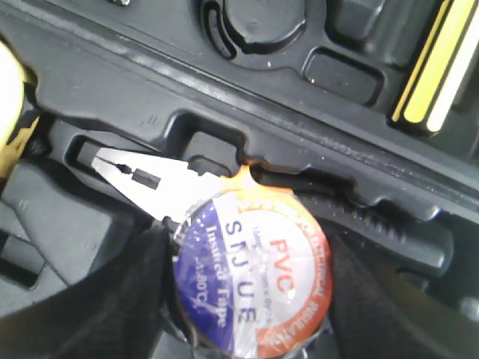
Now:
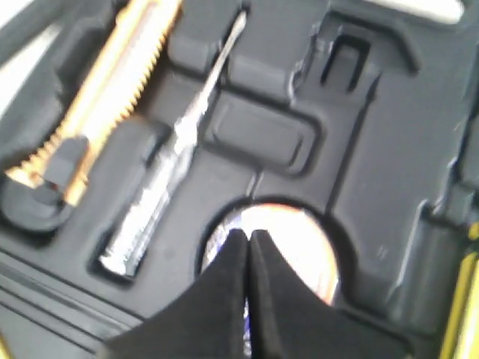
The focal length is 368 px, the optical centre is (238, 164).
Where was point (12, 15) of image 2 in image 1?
out of view
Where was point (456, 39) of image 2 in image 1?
out of view
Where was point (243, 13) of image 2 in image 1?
out of view
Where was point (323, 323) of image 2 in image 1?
on the gripper
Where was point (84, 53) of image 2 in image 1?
out of view
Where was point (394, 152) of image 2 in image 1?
out of view
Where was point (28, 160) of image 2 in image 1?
out of view
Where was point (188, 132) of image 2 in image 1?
out of view
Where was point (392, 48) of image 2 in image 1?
out of view
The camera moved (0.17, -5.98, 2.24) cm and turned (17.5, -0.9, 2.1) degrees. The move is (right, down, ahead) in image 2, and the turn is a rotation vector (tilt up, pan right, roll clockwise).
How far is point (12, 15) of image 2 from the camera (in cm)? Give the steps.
Match in image 1: out of view, so can't triangulate
Depth by eye ≈ 21.7 cm
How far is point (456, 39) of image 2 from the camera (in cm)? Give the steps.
Match in image 1: out of view, so can't triangulate
Depth by eye ≈ 17.9 cm
